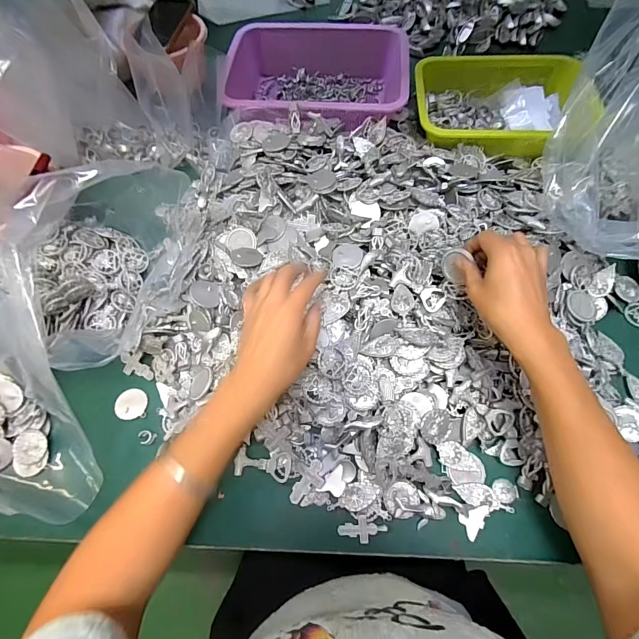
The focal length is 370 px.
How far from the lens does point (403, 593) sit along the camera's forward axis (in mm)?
302

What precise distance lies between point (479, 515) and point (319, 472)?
16.8 centimetres

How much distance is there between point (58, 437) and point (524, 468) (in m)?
0.521

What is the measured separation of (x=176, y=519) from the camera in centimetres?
29.8

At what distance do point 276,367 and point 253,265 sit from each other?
165 mm

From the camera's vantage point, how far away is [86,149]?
23.29 inches

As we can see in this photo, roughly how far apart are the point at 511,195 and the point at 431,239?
0.125 m

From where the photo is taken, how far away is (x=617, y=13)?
353mm

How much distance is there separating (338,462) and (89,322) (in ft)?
1.142

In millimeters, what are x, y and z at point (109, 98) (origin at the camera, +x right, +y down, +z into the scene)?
(-332, -350, 579)

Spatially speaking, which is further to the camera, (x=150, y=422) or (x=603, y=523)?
(x=150, y=422)

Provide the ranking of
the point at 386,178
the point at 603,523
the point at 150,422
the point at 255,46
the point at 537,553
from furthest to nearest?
the point at 255,46
the point at 386,178
the point at 150,422
the point at 537,553
the point at 603,523

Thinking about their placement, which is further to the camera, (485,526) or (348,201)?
(348,201)

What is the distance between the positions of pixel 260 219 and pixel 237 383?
9.25 inches

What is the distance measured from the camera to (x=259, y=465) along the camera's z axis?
1.283ft

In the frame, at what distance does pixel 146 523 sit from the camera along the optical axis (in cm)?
28.8

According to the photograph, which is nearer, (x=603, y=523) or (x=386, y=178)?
(x=603, y=523)

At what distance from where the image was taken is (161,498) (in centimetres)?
29.4

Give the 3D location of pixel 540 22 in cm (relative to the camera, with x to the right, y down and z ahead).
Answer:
(44.1, -59.2, 72.9)

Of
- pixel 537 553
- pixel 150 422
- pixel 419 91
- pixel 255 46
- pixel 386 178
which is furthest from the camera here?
pixel 255 46

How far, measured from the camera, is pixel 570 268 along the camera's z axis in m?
0.451

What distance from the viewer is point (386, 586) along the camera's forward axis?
1.082 feet

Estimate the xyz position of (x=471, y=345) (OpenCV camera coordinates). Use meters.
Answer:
(0.172, 0.029, 0.415)
